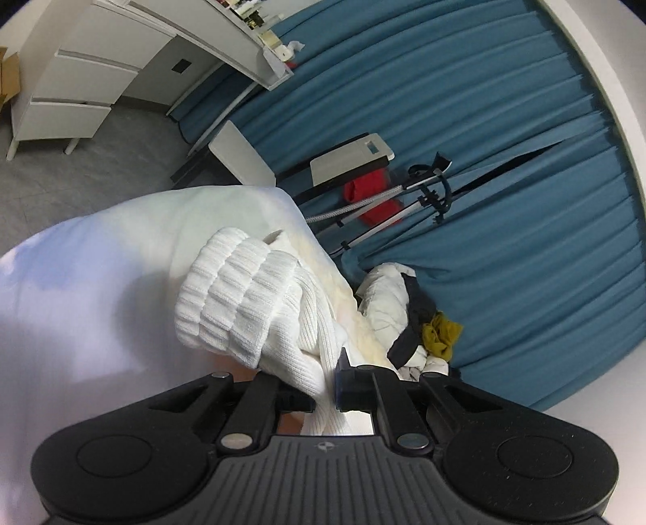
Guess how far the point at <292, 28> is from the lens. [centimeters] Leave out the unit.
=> 135.2
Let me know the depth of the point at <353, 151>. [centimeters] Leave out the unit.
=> 137.1
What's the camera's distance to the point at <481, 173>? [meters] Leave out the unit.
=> 1.515
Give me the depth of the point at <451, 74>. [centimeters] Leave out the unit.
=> 133.4
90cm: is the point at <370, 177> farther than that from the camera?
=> Yep.
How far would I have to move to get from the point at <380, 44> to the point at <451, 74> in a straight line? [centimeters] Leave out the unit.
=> 44.6
